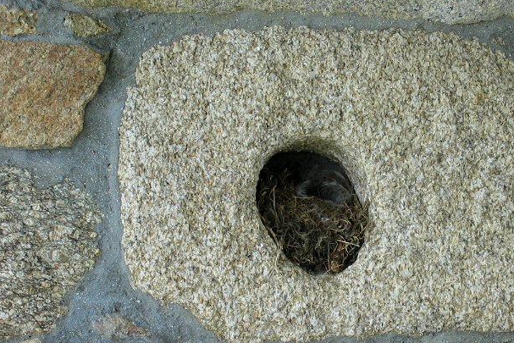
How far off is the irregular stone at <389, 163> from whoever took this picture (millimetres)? 1146 millimetres.
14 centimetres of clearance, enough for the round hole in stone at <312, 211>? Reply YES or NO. YES.
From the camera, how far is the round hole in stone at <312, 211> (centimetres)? 120.7 centimetres.
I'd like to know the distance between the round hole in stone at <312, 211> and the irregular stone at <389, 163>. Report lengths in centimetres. 11.6 centimetres.
